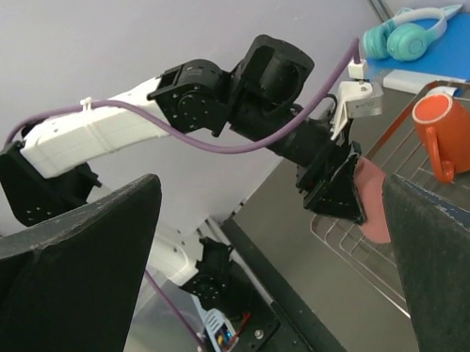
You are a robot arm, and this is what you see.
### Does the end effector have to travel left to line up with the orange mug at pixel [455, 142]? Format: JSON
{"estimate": false}

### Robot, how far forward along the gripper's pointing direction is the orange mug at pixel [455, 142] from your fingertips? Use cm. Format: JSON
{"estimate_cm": 23.1}

